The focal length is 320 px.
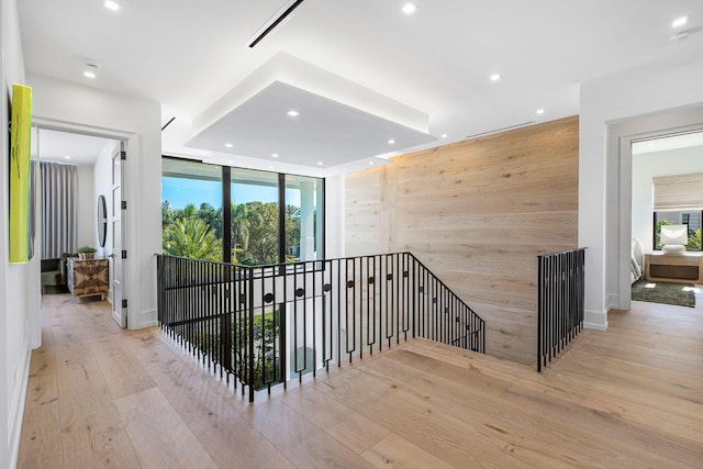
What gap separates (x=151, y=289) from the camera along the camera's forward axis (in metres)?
4.11

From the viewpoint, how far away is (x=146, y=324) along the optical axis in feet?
13.3

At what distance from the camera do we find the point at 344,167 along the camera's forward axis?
23.4 feet

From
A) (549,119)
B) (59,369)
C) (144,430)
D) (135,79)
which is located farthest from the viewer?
(549,119)

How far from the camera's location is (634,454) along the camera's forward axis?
1.74 metres

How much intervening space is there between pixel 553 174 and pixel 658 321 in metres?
2.32

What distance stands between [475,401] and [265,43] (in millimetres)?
3337

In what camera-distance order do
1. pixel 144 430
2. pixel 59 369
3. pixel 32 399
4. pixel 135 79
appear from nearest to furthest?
1. pixel 144 430
2. pixel 32 399
3. pixel 59 369
4. pixel 135 79

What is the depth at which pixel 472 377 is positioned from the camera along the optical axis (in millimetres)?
2615

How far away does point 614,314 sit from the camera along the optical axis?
4422mm

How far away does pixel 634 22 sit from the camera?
2.60 metres

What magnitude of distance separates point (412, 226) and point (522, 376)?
4.33 m

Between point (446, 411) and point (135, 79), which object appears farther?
point (135, 79)

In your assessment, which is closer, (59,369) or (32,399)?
(32,399)

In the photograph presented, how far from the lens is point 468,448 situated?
1785 millimetres

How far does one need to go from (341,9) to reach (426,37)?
807 mm

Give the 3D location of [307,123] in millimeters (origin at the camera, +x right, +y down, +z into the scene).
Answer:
(-531, -1324, 3857)

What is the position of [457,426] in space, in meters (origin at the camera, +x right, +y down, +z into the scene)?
(0.65, 1.18, 1.98)

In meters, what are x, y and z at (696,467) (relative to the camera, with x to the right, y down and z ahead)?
(1.75, 1.18, 1.64)

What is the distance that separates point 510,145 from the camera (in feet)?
17.6

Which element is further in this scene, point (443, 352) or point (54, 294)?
point (54, 294)

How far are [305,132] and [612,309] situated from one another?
5040mm

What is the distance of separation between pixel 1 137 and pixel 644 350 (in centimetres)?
512
